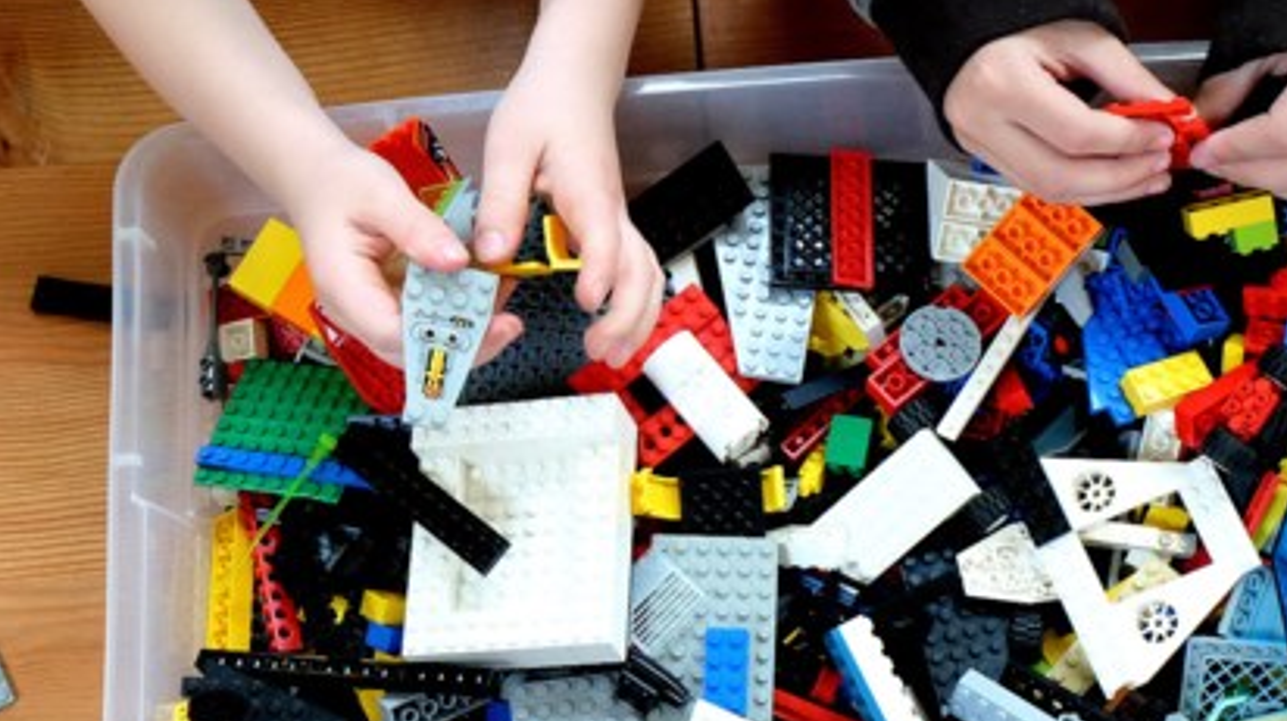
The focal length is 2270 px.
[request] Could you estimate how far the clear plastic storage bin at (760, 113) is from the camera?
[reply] about 0.632m
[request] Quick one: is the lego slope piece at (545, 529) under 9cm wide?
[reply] yes
